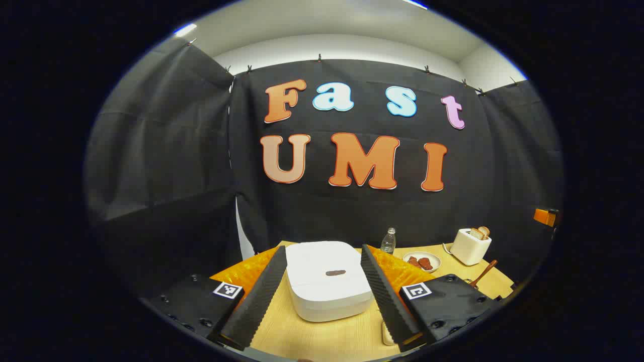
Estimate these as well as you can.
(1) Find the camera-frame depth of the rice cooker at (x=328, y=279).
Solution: The rice cooker at (x=328, y=279) appears at a camera distance of 336 mm.
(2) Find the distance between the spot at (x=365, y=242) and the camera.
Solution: The camera is separated from the spot at (x=365, y=242) by 852 mm.
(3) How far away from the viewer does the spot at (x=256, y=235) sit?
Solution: In this image, the depth of the spot at (x=256, y=235) is roughly 1009 mm.
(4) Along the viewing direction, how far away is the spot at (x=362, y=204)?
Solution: The spot at (x=362, y=204) appears at a camera distance of 830 mm.
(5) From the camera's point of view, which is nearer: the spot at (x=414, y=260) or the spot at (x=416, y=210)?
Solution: Of the spot at (x=414, y=260) and the spot at (x=416, y=210), nearest the camera position is the spot at (x=414, y=260).
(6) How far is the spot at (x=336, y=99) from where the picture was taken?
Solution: Seen from the camera, the spot at (x=336, y=99) lies at a depth of 785 mm.
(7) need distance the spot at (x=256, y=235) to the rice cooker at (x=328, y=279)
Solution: A straight line from the spot at (x=256, y=235) to the rice cooker at (x=328, y=279) would be 837 mm long.
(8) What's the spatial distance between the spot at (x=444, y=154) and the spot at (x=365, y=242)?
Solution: As the crow flies, the spot at (x=444, y=154) to the spot at (x=365, y=242) is 748 mm.
